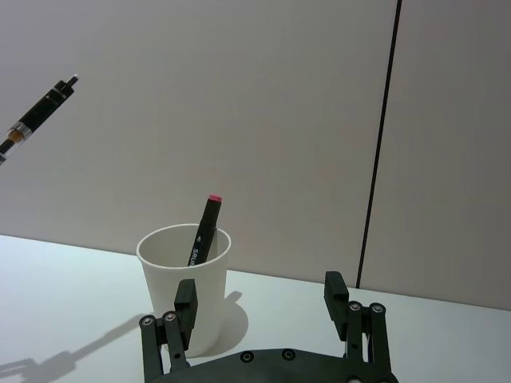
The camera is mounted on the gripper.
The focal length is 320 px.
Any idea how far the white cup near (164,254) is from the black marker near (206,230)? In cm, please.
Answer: About 5.4 cm.
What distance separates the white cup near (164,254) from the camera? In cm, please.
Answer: I'd say 33.5 cm.
